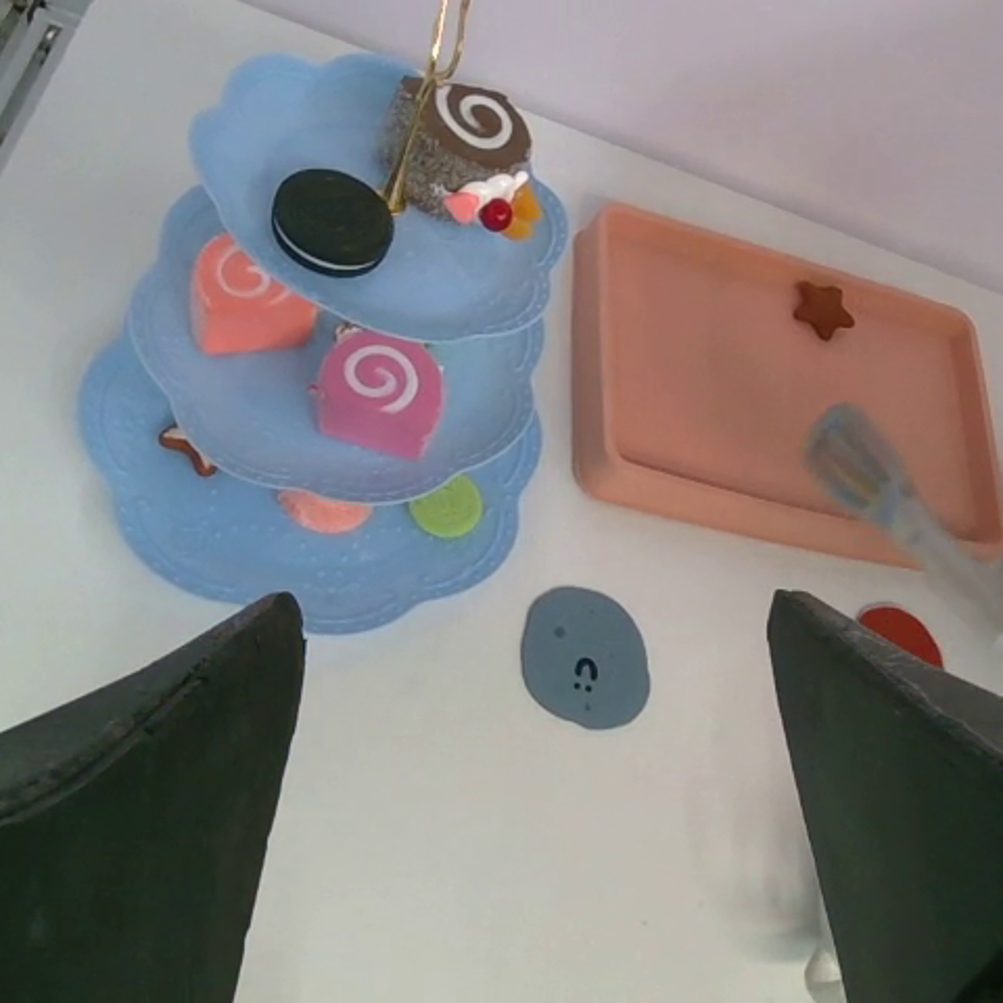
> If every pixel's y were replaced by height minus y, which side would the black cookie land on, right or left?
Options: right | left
left
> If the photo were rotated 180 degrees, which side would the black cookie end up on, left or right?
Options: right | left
right
